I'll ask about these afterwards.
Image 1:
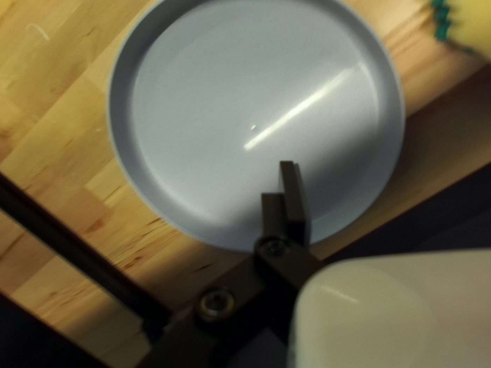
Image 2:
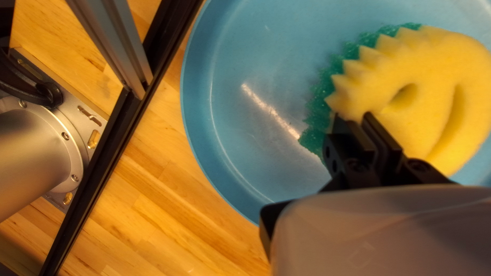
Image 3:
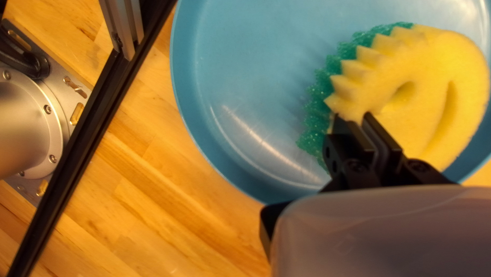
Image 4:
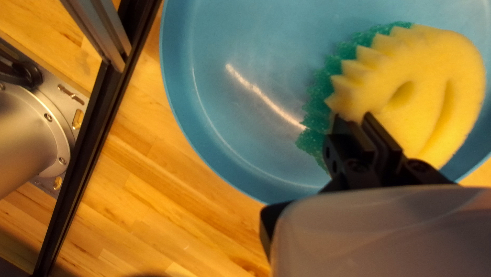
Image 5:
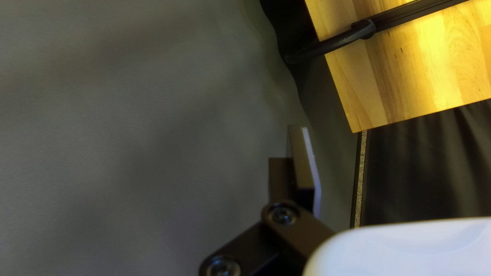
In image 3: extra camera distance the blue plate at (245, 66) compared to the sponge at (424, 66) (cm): 9
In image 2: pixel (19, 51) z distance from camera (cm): 27
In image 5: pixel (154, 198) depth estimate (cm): 34
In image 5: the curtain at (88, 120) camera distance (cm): 32
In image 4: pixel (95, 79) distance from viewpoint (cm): 24
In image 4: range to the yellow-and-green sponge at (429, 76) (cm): 15
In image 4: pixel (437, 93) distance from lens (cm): 16
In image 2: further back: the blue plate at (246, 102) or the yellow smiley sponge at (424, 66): blue plate
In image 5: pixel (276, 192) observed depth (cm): 12
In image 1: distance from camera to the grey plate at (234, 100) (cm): 32
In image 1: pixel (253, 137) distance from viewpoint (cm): 34
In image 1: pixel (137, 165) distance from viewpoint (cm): 35
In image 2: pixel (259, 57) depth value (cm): 21
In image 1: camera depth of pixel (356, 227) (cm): 37
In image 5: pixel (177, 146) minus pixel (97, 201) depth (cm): 9
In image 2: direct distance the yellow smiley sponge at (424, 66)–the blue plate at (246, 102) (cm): 13
